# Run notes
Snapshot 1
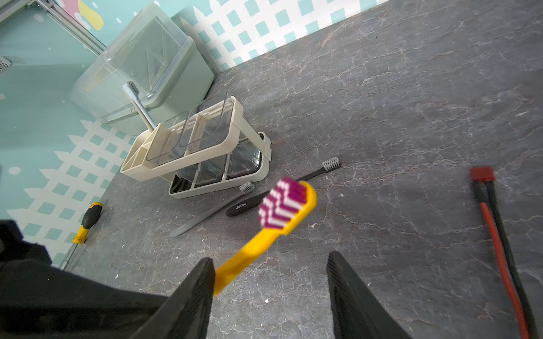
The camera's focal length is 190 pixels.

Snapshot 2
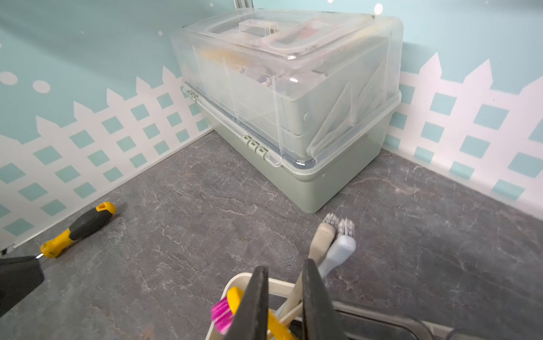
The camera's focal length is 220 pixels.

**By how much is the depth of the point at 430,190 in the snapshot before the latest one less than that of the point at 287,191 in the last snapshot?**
155 mm

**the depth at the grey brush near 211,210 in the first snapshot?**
roughly 327 mm

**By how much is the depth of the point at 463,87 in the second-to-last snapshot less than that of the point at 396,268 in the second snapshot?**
54 mm

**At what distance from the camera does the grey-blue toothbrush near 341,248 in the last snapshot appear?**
roughly 120 mm

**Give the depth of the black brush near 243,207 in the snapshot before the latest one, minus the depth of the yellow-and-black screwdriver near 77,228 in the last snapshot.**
-89 mm

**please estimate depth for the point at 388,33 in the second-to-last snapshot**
roughly 318 mm

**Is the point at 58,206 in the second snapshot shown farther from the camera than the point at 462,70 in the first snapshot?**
yep

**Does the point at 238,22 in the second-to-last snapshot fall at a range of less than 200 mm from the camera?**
nope

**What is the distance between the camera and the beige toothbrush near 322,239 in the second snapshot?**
roughly 124 mm

